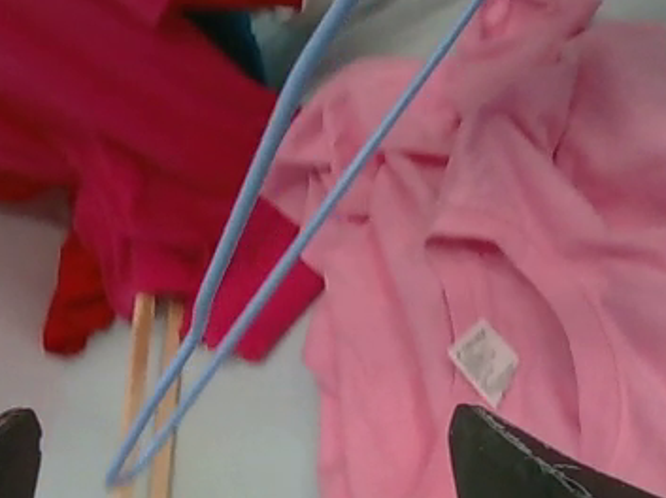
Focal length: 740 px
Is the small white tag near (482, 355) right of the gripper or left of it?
Right
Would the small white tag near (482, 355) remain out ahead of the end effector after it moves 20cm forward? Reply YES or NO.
NO
